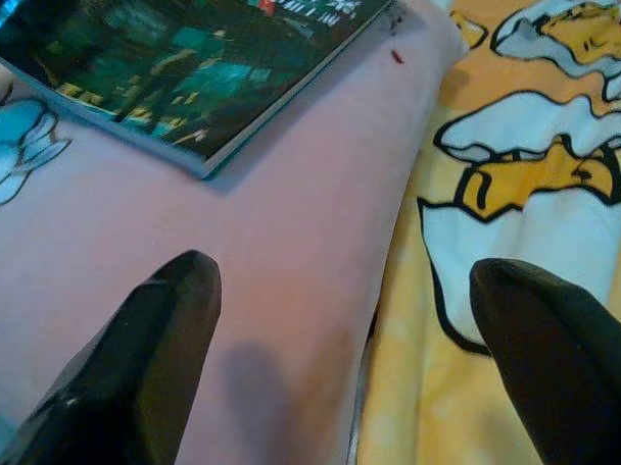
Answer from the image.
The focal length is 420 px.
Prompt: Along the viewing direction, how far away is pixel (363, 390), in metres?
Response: Around 0.167 metres.

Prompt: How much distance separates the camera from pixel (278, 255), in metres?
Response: That's 0.149 metres.

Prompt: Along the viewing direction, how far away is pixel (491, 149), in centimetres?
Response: 29.5 centimetres or so.

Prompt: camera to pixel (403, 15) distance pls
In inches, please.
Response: Pixel (403, 15) sits about 10.2 inches away.

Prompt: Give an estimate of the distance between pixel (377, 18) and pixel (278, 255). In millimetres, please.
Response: Approximately 169 millimetres.

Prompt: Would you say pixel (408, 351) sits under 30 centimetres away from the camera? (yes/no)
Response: Yes

